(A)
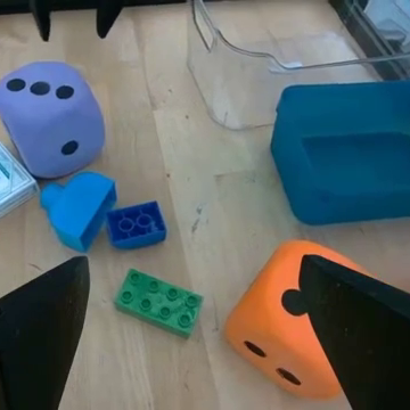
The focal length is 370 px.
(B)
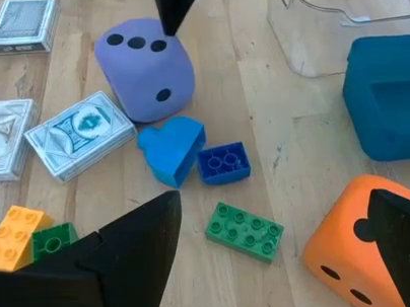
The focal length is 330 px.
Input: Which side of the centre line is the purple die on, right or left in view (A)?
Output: left
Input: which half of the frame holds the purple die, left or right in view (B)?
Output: left
